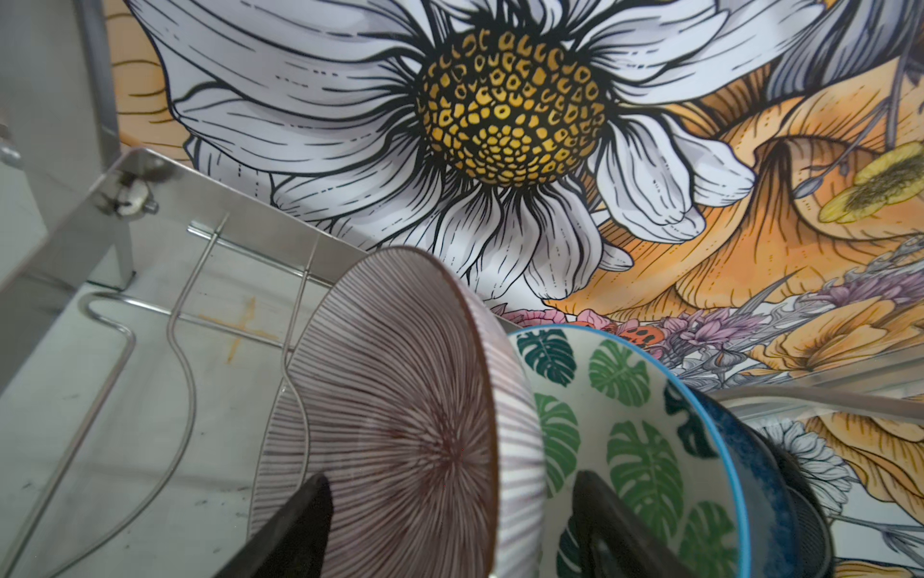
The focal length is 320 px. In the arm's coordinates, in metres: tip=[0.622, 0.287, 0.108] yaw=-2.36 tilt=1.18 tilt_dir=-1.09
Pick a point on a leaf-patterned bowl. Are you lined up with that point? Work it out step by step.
Leaf-patterned bowl: pixel (625, 425)
Where the gripper would land if lowered straight down: (449, 491)
Gap right in the image ≈ 0.090 m
Gap up in the image ≈ 0.030 m
Image right, in the arm's axes = (cos(yaw), sin(yaw)) = (cos(-2.36), sin(-2.36)) = (-0.710, -0.704)
Image up, in the arm's axes = (-sin(yaw), cos(yaw)) = (0.704, -0.710)
Move = gap right × image right + gap up × image up = 0.090 × (-0.710, -0.704) + 0.030 × (0.704, -0.710) = (-0.043, -0.085) m
Goal = tip + move = (0.622, 0.287) + (-0.043, -0.085) = (0.579, 0.202) m
Length of the move = √((-0.043)² + (-0.085)²) = 0.095 m
Lined up (within 0.02 m)? 0.095 ≥ 0.02, so no
